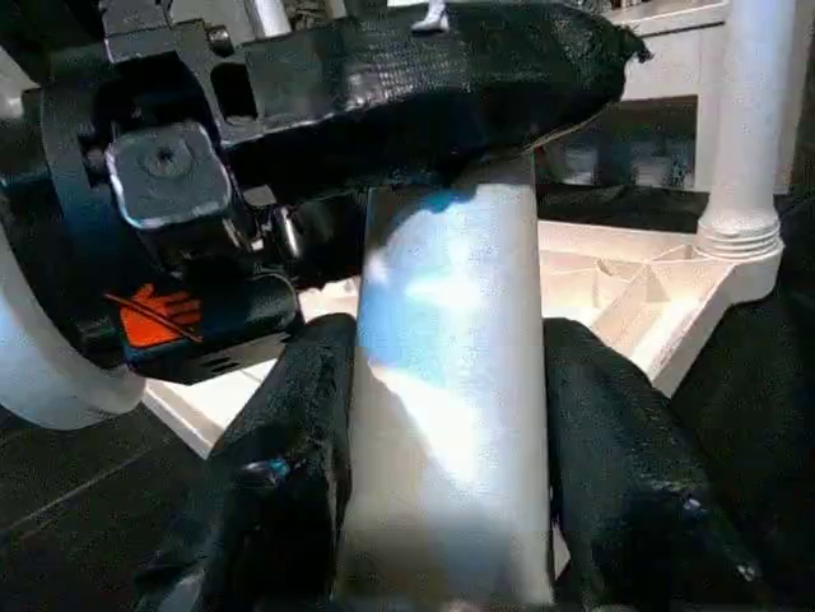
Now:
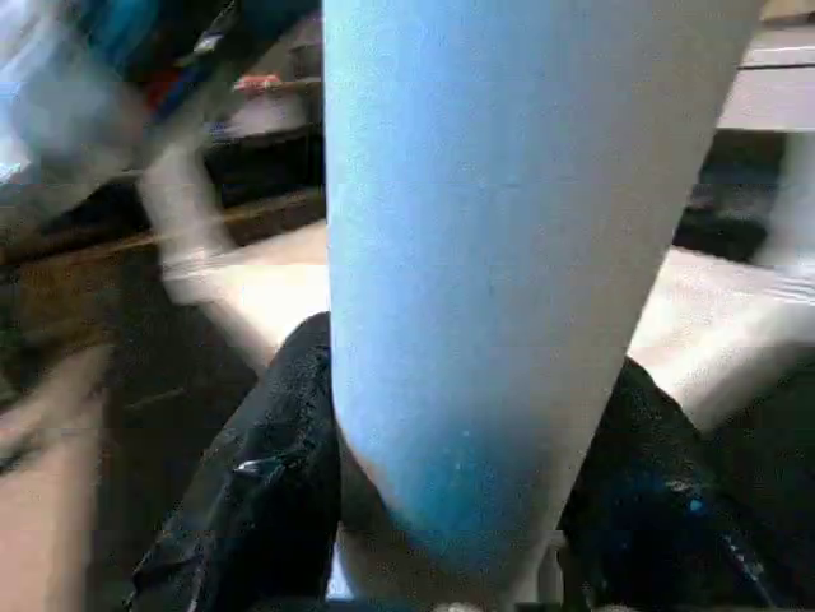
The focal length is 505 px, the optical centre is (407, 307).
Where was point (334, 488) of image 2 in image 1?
on the gripper
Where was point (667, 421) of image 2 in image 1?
on the gripper
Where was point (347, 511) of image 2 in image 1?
on the gripper
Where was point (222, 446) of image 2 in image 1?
on the gripper
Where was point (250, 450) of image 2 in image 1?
on the gripper
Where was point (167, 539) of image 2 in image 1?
on the gripper
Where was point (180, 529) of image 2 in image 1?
on the gripper
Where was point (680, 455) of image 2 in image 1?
on the gripper
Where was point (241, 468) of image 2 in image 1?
on the gripper
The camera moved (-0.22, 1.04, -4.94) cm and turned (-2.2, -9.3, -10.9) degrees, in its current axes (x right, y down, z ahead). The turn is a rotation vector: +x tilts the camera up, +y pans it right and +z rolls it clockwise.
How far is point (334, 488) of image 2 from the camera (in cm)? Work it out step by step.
Same point in image 1: it moves with the camera, so can't triangulate
Depth by eye: about 7.7 cm
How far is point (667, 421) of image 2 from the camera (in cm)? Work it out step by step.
Same point in image 1: it moves with the camera, so can't triangulate
Depth by eye: about 7.4 cm
